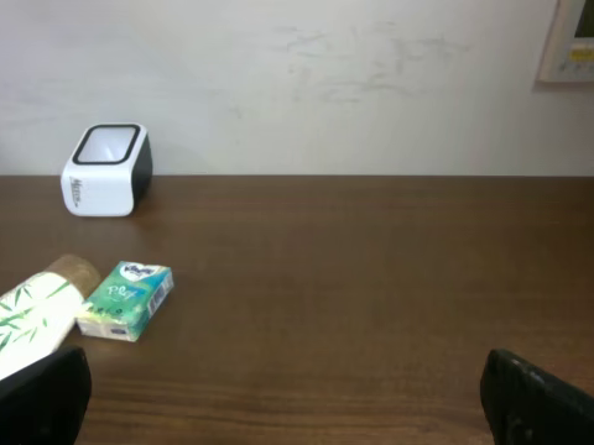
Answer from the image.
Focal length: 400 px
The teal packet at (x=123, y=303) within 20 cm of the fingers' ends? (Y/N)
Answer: N.
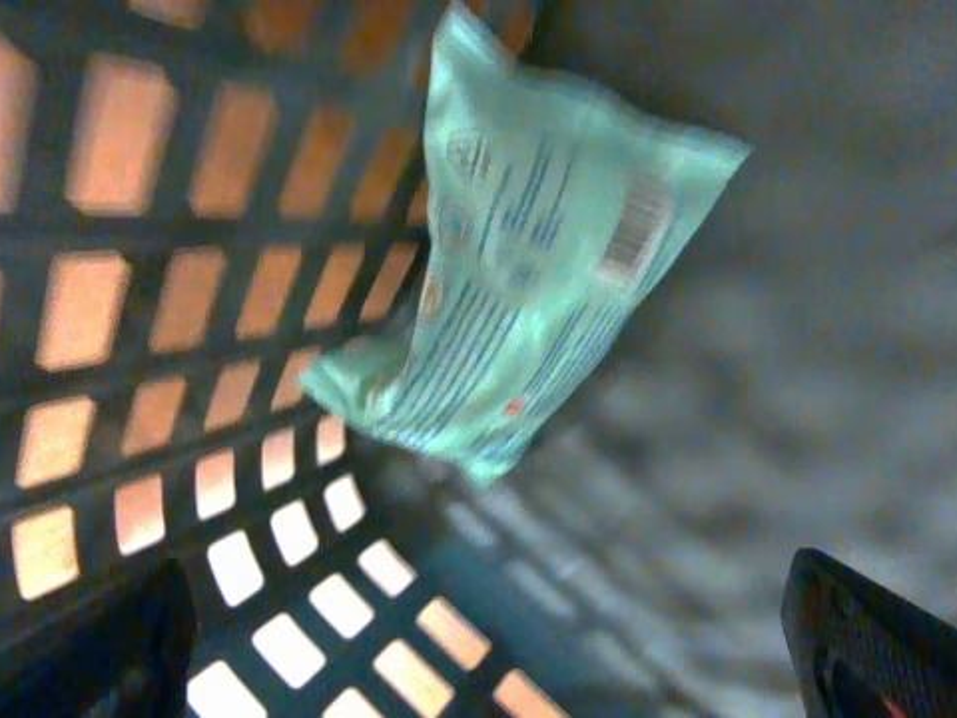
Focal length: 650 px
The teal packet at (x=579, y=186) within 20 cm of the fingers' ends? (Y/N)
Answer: Y.
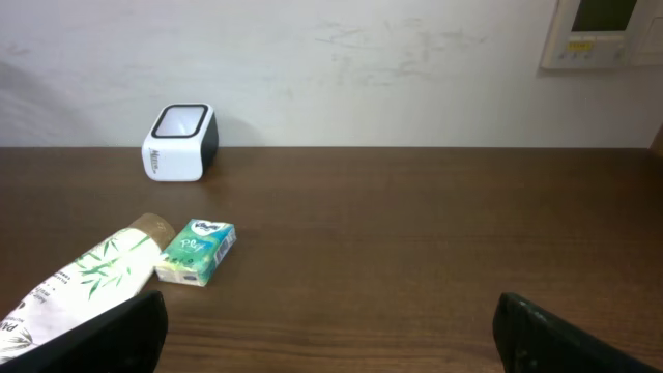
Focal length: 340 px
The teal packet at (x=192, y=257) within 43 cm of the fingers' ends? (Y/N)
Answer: Y.
